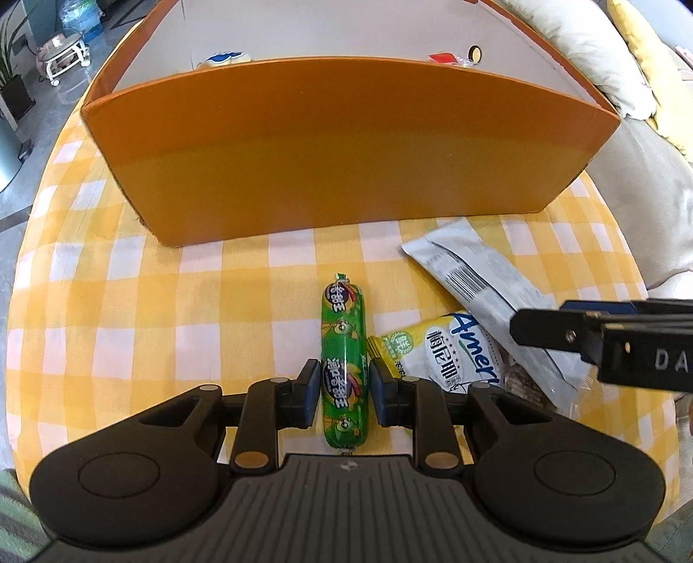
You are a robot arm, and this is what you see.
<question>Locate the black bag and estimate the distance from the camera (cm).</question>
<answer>I can't answer that: there isn't a black bag in the photo.</answer>
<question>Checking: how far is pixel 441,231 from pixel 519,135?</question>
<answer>8 centimetres</answer>
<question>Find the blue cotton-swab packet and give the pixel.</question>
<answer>There isn't a blue cotton-swab packet in this view.</answer>
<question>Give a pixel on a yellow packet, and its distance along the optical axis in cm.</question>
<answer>446,351, 16 centimetres</answer>
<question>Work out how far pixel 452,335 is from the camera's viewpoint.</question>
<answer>17 centimetres</answer>
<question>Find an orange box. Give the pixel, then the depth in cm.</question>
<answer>346,143, 14 centimetres</answer>
